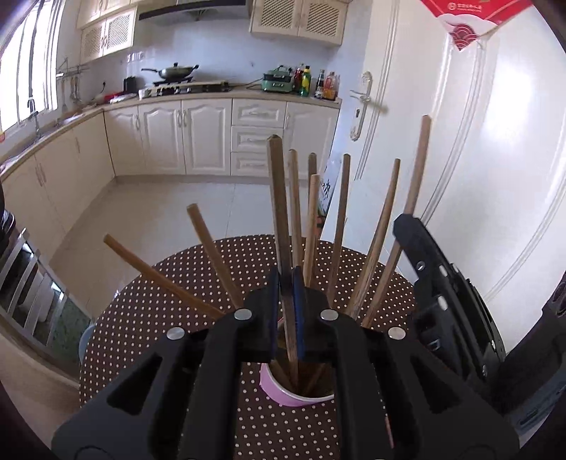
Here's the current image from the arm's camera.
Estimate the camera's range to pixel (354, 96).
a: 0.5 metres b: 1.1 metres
a: 0.5 metres
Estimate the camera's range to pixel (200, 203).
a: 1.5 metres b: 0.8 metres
a: 1.5 metres
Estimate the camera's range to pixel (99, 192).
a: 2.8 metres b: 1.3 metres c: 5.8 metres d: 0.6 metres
b: 1.3 metres
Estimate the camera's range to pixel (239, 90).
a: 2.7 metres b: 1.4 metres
b: 1.4 metres
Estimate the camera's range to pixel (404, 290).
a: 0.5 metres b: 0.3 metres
b: 0.3 metres
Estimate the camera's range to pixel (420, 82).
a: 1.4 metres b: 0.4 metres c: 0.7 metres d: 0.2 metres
b: 0.4 metres
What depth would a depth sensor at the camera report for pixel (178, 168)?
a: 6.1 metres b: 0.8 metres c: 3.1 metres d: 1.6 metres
d: 1.6 metres
